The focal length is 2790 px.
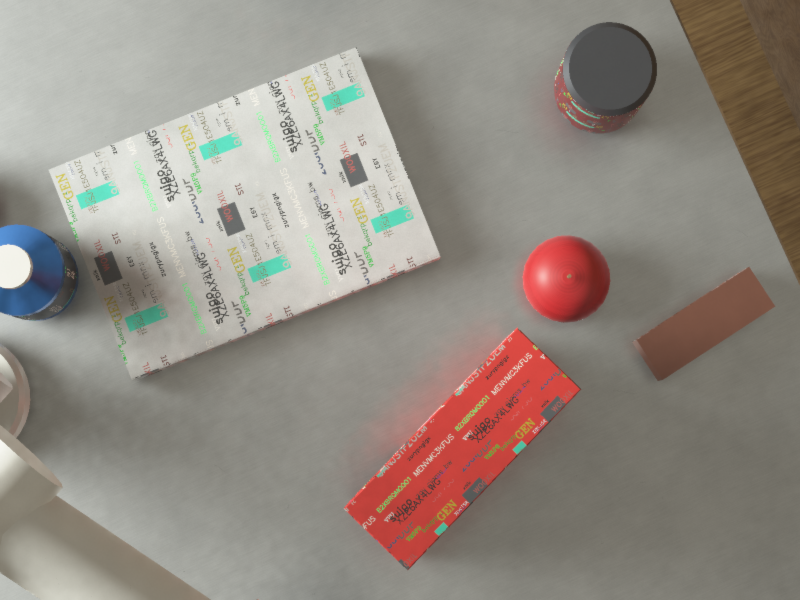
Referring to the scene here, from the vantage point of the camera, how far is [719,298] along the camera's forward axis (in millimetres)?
2019

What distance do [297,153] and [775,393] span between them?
393 mm

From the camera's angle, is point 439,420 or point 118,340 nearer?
point 439,420

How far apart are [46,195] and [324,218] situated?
0.687ft

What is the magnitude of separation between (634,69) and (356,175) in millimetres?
226

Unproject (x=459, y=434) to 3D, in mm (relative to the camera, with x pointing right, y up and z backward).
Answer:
(39, -89, -1849)

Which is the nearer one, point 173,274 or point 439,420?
point 439,420

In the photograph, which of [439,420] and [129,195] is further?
[129,195]

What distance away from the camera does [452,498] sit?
6.059ft

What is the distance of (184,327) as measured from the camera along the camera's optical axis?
79.87 inches

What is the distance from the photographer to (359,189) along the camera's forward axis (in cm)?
203.3

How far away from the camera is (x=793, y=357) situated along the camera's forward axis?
2057mm

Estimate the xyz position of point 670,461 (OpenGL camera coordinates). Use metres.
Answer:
(0.199, -0.119, -2.053)

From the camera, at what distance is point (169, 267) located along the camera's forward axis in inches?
79.96

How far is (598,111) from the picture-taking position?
1.945 m

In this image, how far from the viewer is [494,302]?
2.059 meters

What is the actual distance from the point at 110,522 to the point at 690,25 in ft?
3.692
